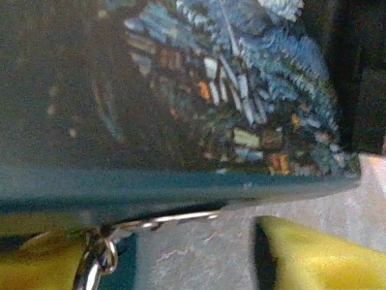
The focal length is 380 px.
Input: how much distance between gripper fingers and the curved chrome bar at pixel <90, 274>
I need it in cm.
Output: From the end effector fingertips to the curved chrome bar at pixel <90, 274> it is 3.0 cm.
